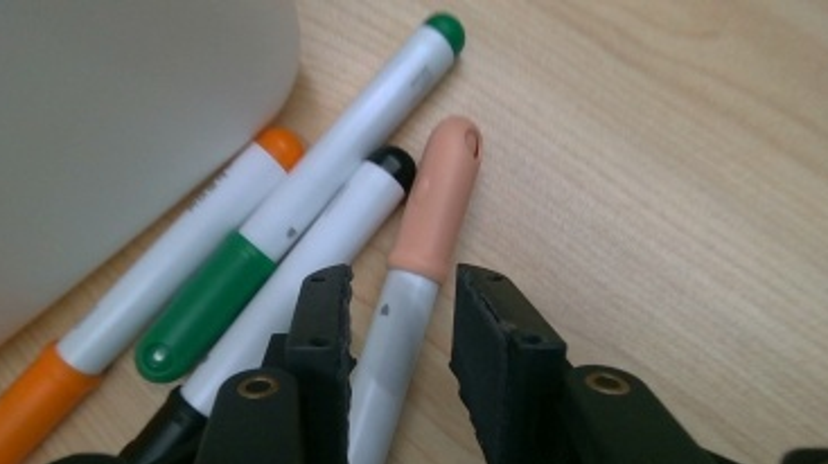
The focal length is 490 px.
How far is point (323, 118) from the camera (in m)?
0.153
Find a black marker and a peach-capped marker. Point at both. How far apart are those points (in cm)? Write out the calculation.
Black marker: pixel (341, 233), depth ≈ 13.3 cm
Peach-capped marker: pixel (436, 203), depth ≈ 13.0 cm
Gap in the image plane ≈ 2.6 cm
Depth gap = 13.3 - 13.0 = 0.3 cm
Straight-line distance = √(gap in the image plane² + depth gap²) = √(2.6² + 0.3²) = 2.6 cm
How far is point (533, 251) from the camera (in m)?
0.140
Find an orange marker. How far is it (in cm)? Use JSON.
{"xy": [163, 280], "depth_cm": 13.6}
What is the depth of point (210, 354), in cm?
13.1
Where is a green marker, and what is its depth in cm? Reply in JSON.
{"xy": [335, 183], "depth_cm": 13.6}
